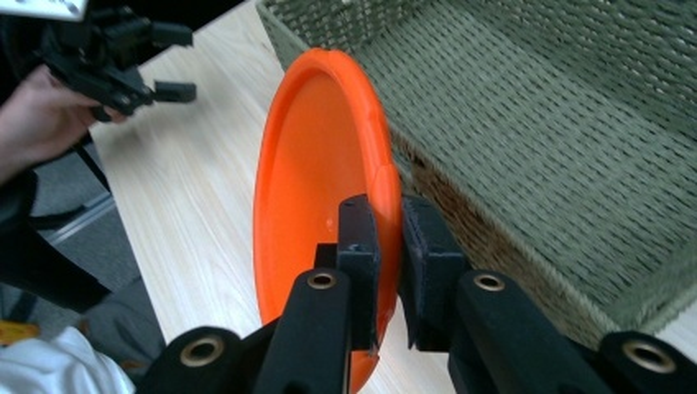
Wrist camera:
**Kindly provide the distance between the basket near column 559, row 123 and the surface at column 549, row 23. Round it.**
12 centimetres.

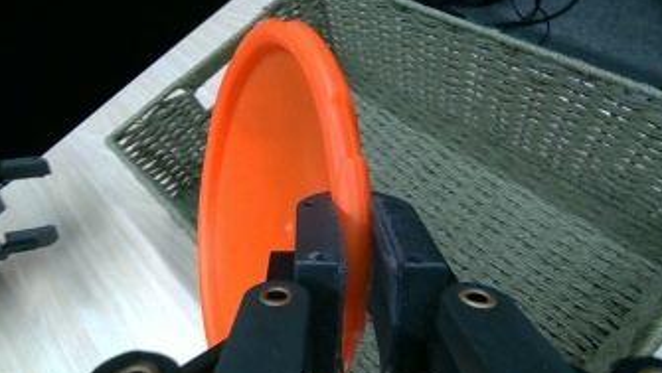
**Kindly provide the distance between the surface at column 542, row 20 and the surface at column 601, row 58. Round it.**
21 centimetres.

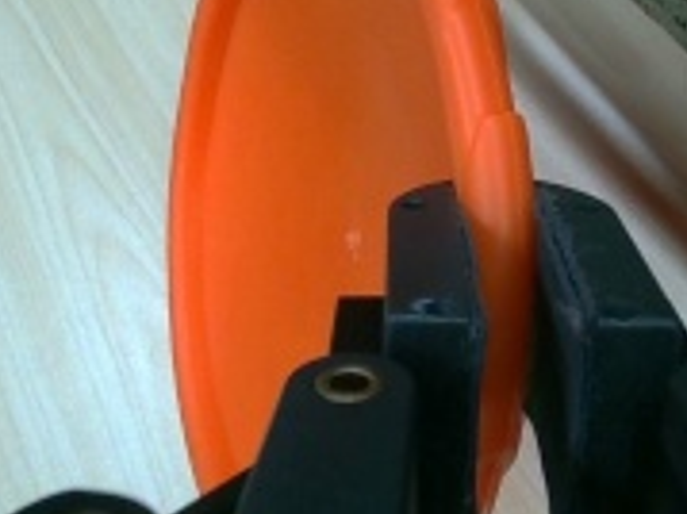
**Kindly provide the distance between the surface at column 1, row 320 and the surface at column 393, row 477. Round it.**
25 centimetres.

